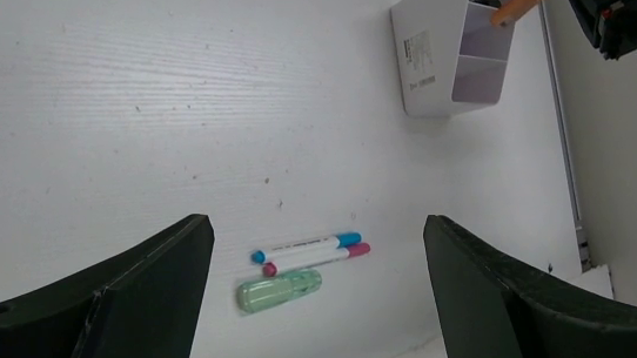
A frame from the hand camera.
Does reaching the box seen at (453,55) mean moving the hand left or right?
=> Right, I think.
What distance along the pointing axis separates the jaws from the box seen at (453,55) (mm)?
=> It's 326 mm.
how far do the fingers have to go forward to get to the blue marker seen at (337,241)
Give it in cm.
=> About 16.2 cm along the axis.
